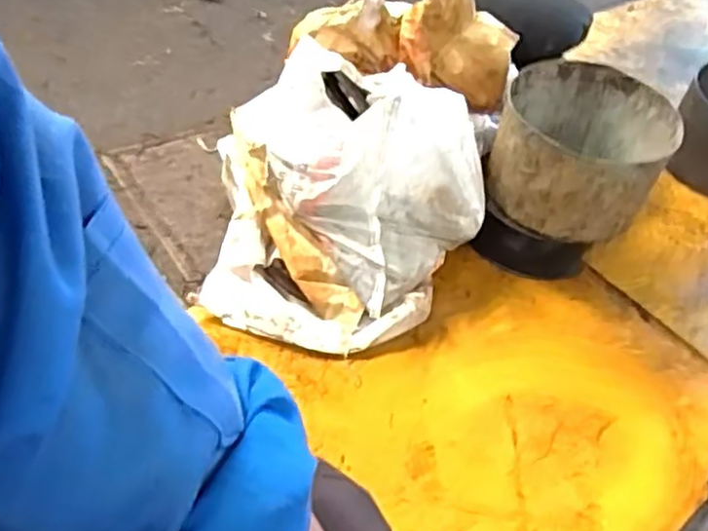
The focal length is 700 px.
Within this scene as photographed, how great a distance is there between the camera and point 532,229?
4.107 feet

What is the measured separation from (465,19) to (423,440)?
758 mm

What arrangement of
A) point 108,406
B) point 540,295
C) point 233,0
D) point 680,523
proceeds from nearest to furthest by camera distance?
point 108,406, point 680,523, point 540,295, point 233,0

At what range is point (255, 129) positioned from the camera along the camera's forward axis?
1.15 metres

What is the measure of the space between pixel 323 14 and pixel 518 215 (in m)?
0.50

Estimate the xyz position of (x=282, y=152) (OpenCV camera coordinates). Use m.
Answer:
(-0.116, -0.184, 1.122)

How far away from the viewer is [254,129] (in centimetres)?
114.9

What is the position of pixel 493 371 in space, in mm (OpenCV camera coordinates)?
(226, 173, 1165)

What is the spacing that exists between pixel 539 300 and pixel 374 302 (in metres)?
0.33

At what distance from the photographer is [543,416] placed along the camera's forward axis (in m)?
1.12

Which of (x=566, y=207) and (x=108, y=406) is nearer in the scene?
(x=108, y=406)

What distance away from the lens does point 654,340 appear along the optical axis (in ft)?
4.15

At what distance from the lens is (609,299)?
4.327 feet

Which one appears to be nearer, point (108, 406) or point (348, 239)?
point (108, 406)

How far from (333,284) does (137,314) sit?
90.0 centimetres

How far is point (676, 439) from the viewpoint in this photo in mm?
1115

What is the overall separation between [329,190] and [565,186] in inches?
15.12

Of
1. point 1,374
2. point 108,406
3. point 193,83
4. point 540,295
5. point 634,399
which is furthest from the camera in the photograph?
point 193,83

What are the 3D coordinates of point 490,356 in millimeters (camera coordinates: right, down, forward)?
(227, 151, 1191)

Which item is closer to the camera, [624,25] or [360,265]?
[360,265]

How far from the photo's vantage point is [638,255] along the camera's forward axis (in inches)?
55.22

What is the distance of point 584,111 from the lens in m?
1.39

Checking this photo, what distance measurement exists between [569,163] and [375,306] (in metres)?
0.38
